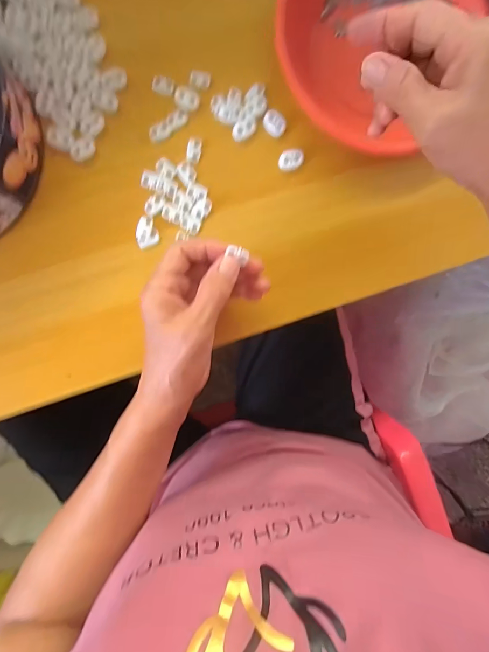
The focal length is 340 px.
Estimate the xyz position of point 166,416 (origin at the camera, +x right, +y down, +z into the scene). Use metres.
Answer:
(-0.060, 0.069, 0.264)

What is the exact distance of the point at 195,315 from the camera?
0.796 ft

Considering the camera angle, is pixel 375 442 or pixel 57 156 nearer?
pixel 57 156

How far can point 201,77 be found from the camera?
0.309 metres

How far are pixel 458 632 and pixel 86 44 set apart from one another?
0.468m

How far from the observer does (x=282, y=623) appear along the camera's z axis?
181 mm

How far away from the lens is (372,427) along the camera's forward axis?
17.50 inches

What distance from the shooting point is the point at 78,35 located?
0.960 feet

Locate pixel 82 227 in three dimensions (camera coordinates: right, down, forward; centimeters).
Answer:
(-14.7, -8.9, 31.1)

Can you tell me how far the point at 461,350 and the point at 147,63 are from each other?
0.552m

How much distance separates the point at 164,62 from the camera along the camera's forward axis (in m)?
0.312

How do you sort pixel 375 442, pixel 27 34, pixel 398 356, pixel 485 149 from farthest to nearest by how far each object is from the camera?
pixel 398 356 > pixel 375 442 > pixel 27 34 > pixel 485 149

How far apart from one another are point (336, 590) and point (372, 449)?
264 millimetres

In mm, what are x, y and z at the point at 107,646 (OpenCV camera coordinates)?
(-71, 167, 179)

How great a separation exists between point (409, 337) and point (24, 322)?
475 mm

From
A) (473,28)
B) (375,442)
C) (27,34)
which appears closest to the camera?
(473,28)

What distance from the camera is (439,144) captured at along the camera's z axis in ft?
0.741

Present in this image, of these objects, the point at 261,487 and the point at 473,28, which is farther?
the point at 261,487

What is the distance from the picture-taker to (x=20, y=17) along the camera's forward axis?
0.287 metres

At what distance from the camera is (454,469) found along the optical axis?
926 millimetres

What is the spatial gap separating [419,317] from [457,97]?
32.5 centimetres

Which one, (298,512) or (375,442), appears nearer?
(298,512)

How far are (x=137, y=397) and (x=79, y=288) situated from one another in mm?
123
